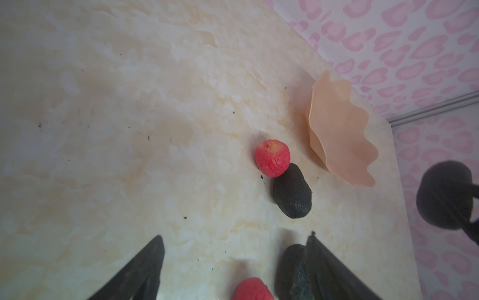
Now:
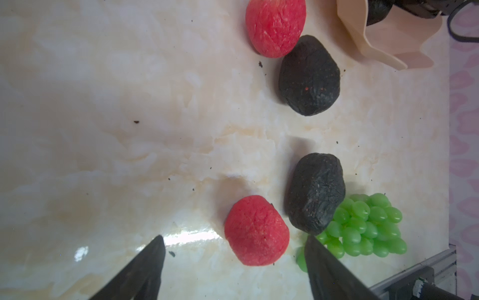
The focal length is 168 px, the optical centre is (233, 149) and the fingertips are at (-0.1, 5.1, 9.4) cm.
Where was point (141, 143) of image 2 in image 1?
[185, 232]
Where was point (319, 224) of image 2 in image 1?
out of view
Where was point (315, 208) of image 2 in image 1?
[298, 292]
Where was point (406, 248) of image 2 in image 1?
out of view
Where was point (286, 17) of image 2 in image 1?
[278, 162]
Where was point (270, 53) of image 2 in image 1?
[268, 175]
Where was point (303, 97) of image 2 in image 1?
[289, 208]
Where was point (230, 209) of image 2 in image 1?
[236, 287]
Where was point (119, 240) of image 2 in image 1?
out of view
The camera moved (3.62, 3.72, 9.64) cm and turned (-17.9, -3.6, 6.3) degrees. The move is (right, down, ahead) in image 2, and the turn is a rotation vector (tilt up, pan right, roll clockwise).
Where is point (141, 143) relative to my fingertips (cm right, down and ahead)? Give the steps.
Match in image 1: (185, 232)
Lens distortion: small
Without the rotation = (185, 232) rotated by (17.9, 3.6, -6.3) degrees = (206, 177)
Parallax in x = 206 − 141 = 65 px
Pixels from centre = 206 − 233 = -27 px
Depth = (focal length × move right − pixels from centre × move ahead) / parallax = (168 × 3.62 − (-27) × 9.64) / 65 = (608.16 − (-260.28)) / 65 = 868.44 / 65 = 13.4 cm
Right of the camera = (x − centre x) × depth / focal length = (141 − 233) × 13.4 / 168 = -7.3 cm
Down from the camera = (y − centre y) × depth / focal length = (143 − 149) × 13.4 / 168 = -0.5 cm
From the fingertips = (right, down, depth) − fingertips = (-7.3, -0.5, 13.4) − (-0.1, 5.1, 9.4) = (-7.2, -5.6, 4.0) cm
Would the fingertips close on that exact spot? no
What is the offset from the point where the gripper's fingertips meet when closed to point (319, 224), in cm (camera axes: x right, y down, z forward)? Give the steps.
Match in image 1: out of view, so can't triangulate
Depth ≈ 17.0 cm
Right of the camera ≈ 8.7 cm
Down from the camera ≈ 7.1 cm
From the fingertips = (right, down, depth) − fingertips = (8.7, 7.1, 17.0) − (-0.1, 5.1, 9.4) = (8.8, 2.0, 7.6) cm
Would the fingertips close on that exact spot? no
